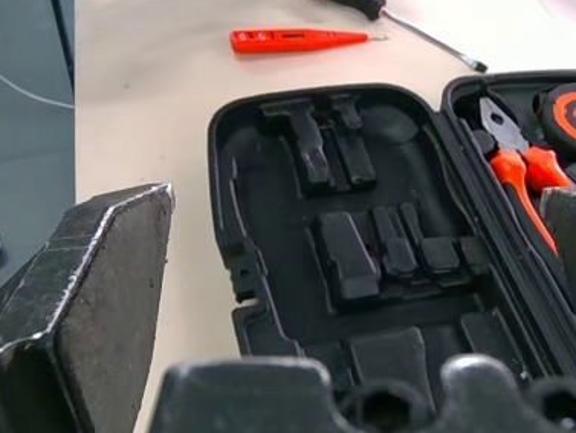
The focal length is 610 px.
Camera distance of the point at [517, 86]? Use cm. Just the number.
39.2
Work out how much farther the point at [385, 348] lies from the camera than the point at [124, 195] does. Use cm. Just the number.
18.2
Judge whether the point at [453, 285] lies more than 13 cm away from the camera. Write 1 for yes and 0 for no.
1
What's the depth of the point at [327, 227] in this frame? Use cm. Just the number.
31.3
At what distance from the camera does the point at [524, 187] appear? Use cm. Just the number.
33.7
